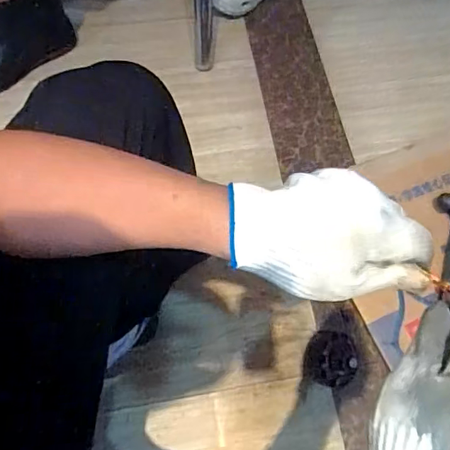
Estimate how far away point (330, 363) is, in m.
0.686
